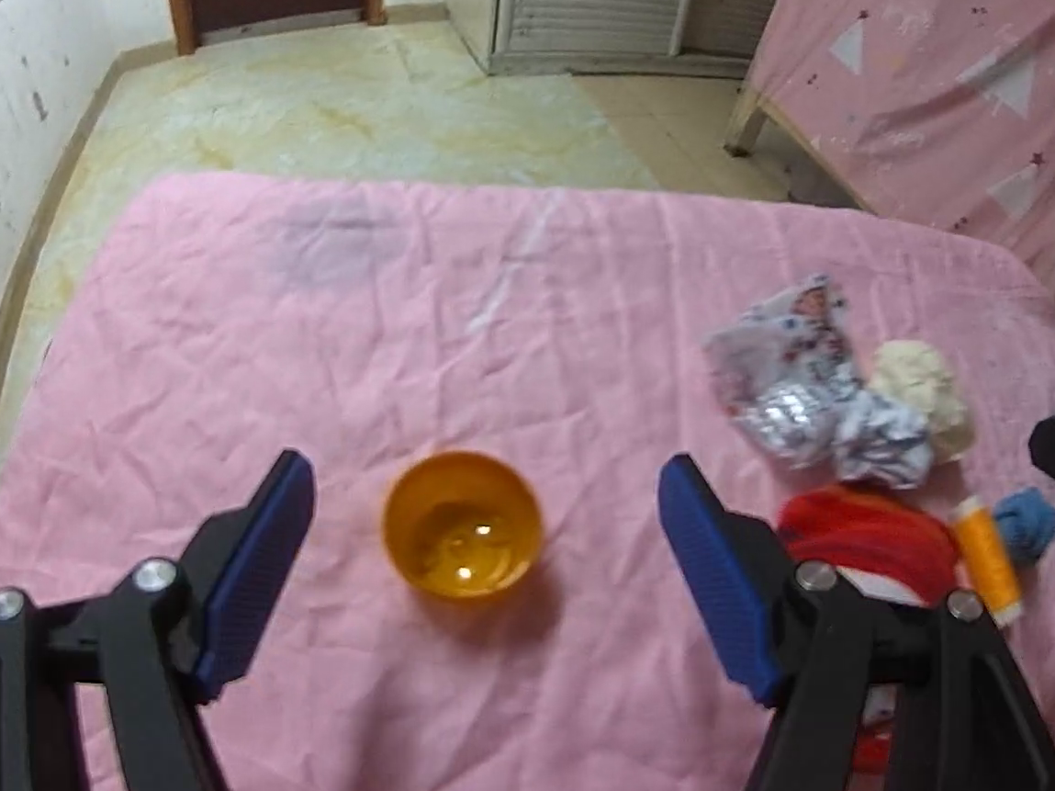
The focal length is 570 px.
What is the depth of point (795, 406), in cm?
17.1
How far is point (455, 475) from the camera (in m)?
0.15
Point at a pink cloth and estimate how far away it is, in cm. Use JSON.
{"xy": [550, 754], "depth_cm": 11.6}
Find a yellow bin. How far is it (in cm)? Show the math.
Position in the image: (464, 522)
Edges: (383, 525), (542, 525)
Apparent size = 542 - 383 = 159 px
Actual size ≈ 4.1 cm
Distance from the camera = focal length · actual size / apparent size = 570 · 4.1 / 159 = 14.7 cm
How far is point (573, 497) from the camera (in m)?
0.17
